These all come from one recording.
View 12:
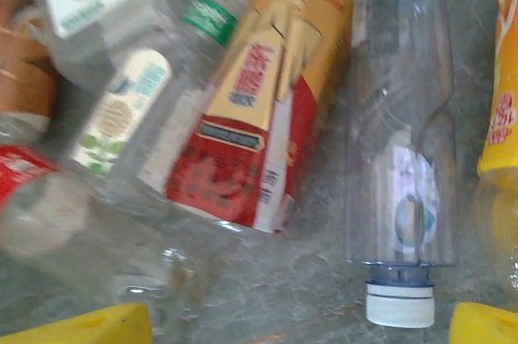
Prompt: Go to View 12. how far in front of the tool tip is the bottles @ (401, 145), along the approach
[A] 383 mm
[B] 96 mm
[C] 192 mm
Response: [B] 96 mm

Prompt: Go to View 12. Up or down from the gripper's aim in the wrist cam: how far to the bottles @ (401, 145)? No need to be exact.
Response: 10 mm up.

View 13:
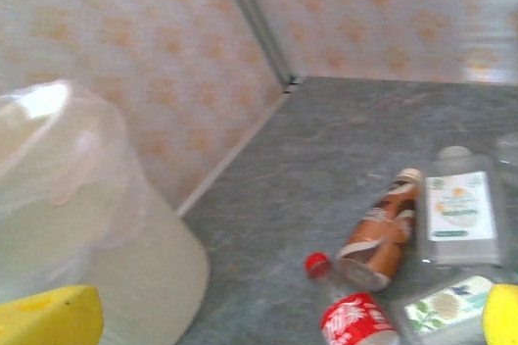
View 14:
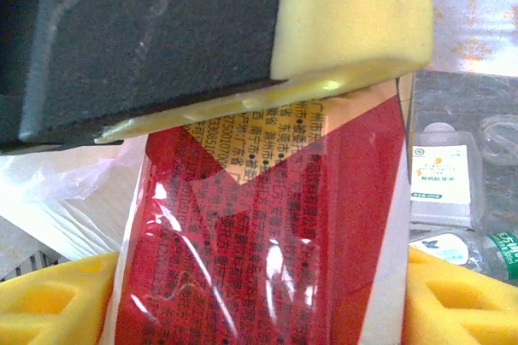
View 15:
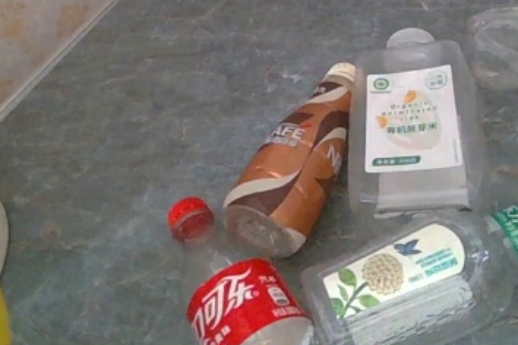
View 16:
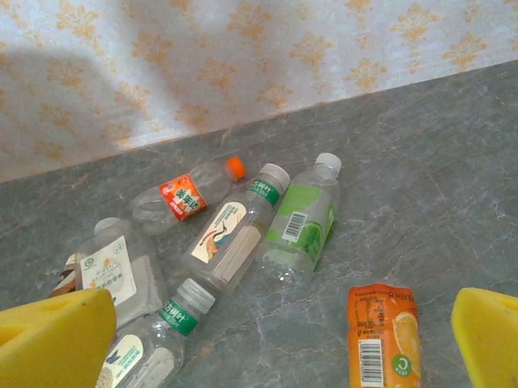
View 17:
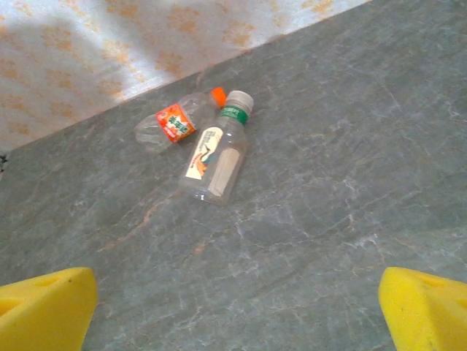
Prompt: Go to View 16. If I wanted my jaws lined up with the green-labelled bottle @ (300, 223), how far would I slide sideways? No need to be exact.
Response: 19 mm to the right.

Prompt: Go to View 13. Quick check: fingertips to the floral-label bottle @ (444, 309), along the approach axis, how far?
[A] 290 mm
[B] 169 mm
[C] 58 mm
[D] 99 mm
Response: [B] 169 mm

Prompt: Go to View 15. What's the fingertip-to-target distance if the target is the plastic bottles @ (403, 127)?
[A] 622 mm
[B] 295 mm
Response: [B] 295 mm

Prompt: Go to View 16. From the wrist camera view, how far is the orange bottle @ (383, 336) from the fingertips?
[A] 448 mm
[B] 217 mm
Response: [B] 217 mm

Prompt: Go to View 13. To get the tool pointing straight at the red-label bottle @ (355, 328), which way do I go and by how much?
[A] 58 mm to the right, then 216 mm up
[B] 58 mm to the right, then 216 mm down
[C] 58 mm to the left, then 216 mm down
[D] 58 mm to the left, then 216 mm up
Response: [B] 58 mm to the right, then 216 mm down

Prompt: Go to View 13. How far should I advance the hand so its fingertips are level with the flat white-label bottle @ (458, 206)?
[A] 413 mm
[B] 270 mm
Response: [B] 270 mm

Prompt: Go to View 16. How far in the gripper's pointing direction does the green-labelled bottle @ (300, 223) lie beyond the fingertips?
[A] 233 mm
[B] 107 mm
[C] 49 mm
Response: [A] 233 mm

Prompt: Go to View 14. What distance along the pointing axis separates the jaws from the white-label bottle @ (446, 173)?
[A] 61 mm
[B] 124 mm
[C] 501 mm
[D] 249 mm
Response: [D] 249 mm

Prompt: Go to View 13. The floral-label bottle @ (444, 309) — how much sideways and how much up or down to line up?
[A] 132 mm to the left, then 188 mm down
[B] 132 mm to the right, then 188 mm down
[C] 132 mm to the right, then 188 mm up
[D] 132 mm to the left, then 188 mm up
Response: [B] 132 mm to the right, then 188 mm down

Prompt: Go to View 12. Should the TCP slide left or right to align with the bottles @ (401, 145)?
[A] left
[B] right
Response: [B] right

